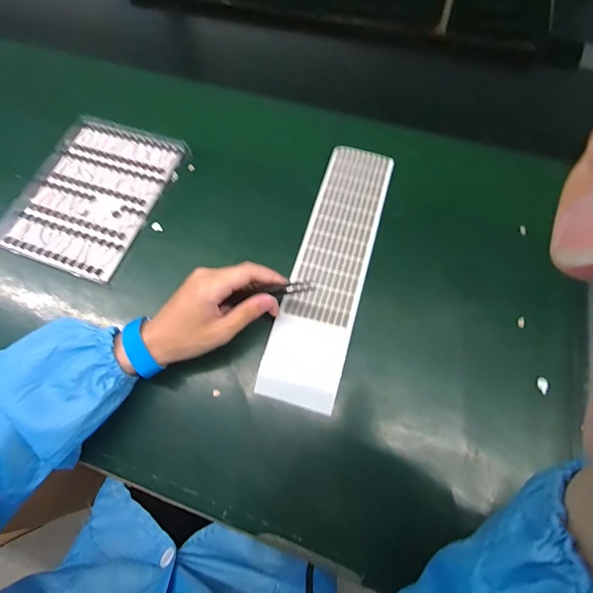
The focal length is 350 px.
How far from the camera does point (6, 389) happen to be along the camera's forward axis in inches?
11.36

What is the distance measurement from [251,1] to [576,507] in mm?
722

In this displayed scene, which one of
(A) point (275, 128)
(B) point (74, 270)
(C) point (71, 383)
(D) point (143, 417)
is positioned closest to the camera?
(C) point (71, 383)

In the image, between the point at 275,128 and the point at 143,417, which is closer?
the point at 143,417

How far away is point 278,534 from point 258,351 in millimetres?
165

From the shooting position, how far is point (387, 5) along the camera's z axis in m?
0.539

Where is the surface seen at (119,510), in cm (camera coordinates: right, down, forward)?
(-23.6, 28.5, 46.1)

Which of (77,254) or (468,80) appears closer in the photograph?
(77,254)

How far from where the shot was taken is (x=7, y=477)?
316 mm

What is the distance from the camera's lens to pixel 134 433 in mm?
345

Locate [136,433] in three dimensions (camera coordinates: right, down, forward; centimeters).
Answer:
(-16.0, 13.7, 34.6)

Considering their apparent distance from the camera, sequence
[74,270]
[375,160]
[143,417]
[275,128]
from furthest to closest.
[275,128] → [375,160] → [74,270] → [143,417]

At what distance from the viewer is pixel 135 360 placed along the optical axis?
0.321 m

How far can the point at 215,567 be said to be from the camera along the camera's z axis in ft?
1.374

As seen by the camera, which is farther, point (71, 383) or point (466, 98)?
point (466, 98)

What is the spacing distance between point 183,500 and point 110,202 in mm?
350

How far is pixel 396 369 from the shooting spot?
16.07 inches

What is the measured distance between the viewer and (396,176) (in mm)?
470

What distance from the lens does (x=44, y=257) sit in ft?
1.347

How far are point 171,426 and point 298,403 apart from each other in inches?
5.08

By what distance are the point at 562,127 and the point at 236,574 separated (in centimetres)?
67.5

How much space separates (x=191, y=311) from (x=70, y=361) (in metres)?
0.115

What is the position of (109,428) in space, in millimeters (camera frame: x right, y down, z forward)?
(-189, 133, 351)
